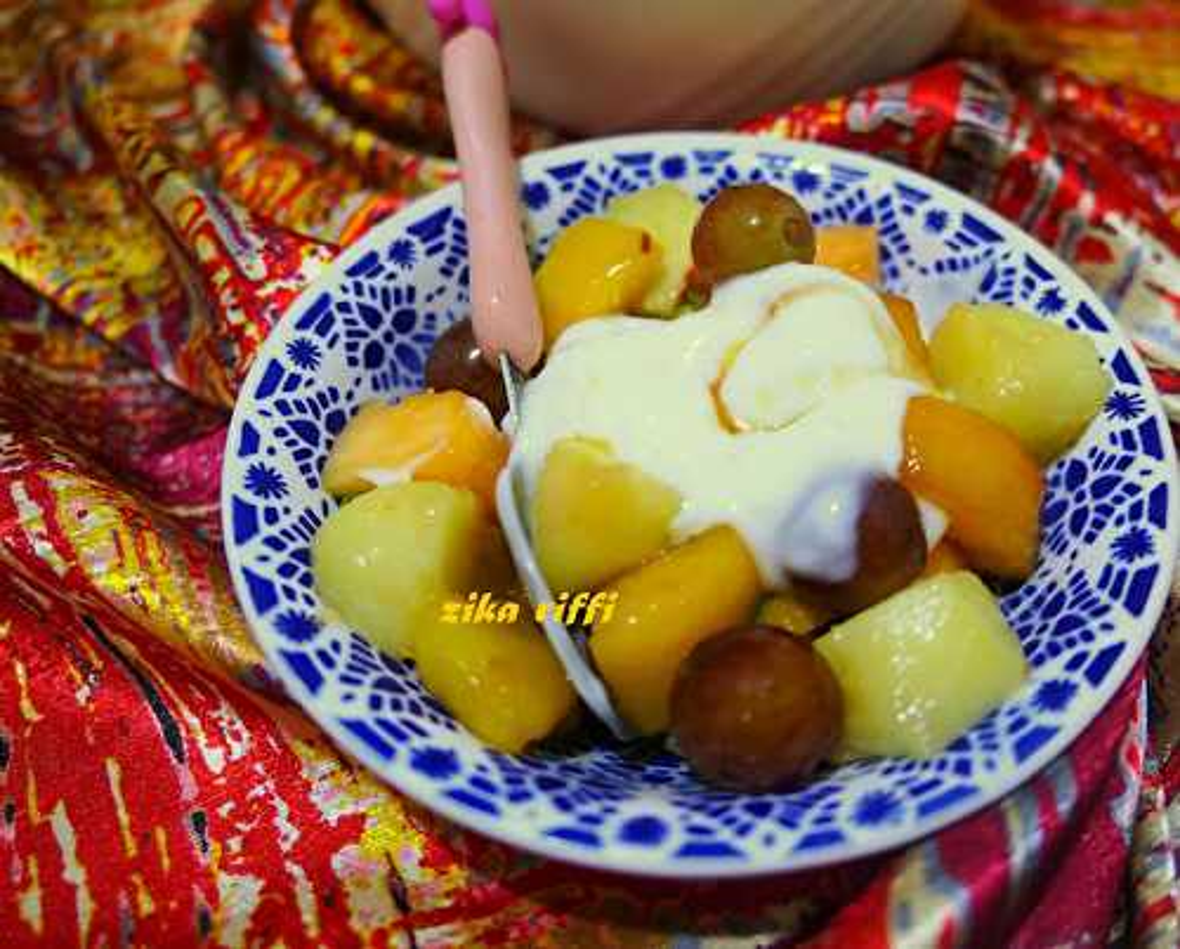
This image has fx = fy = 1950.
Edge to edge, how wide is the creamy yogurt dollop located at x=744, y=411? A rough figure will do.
Roughly 63 mm.

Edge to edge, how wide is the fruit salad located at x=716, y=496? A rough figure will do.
Roughly 128 mm.

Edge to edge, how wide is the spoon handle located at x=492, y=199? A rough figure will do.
Roughly 10 mm.

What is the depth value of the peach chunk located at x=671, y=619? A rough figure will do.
305 mm or so.

